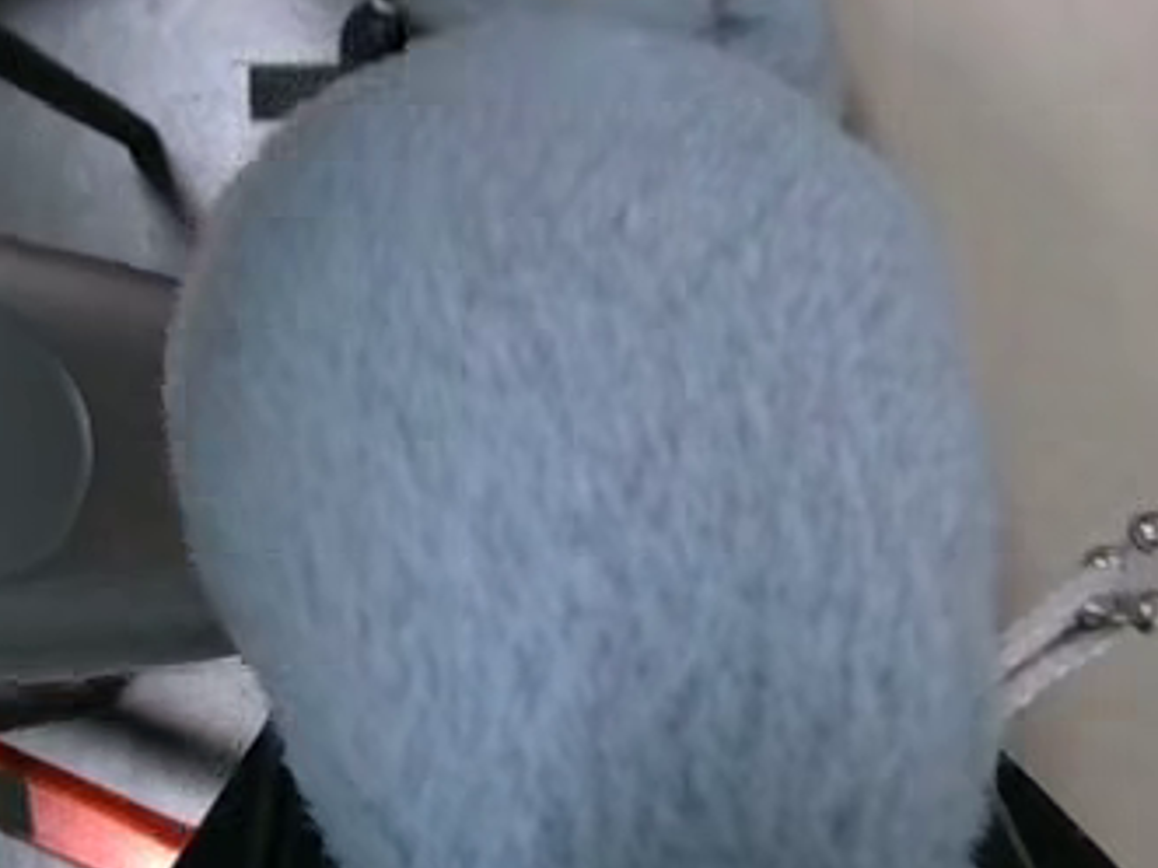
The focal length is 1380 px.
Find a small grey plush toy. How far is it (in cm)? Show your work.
Position in the image: (585, 481)
Opposite edges: (275, 698), (996, 525)
Apparent size = √((996 - 275)² + (698 - 525)²) = 741 px
Real size ≈ 3.5 cm
Distance from the camera = focal length · real size / apparent size = 1380 · 3.5 / 741 = 6.5 cm
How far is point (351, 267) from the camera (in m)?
0.065
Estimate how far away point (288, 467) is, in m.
0.064
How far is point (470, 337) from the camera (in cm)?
6.2
